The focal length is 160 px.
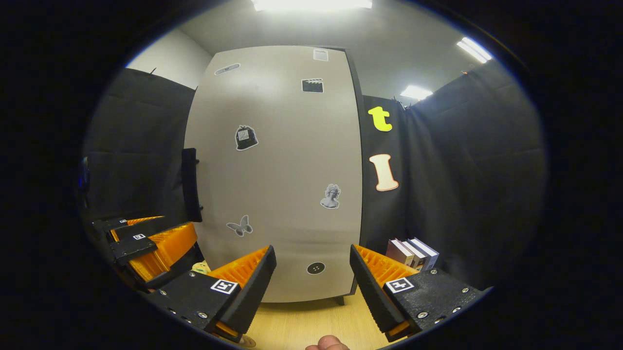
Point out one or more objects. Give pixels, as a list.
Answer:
- coaster [246, 341]

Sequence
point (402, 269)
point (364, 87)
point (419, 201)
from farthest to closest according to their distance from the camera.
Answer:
1. point (364, 87)
2. point (419, 201)
3. point (402, 269)

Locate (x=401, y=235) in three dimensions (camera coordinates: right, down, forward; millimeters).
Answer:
(627, 453, 901)

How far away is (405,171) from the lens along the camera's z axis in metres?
0.996

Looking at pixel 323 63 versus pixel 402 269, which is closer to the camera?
pixel 402 269

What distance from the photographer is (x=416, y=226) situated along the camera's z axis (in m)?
0.812

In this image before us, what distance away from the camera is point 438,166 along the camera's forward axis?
2.347 ft

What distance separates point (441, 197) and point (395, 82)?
1547mm

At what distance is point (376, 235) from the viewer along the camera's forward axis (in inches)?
40.29

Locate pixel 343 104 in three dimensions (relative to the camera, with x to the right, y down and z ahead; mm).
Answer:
(72, -193, 312)

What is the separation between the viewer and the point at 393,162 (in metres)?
1.109

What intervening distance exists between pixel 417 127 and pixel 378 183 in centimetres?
58.3

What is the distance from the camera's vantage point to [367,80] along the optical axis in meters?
1.294

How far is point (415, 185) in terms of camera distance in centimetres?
88.3

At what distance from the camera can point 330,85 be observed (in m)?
0.306

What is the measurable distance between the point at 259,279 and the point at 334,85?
414mm

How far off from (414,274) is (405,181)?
1.104 m

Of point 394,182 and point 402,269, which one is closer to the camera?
point 402,269
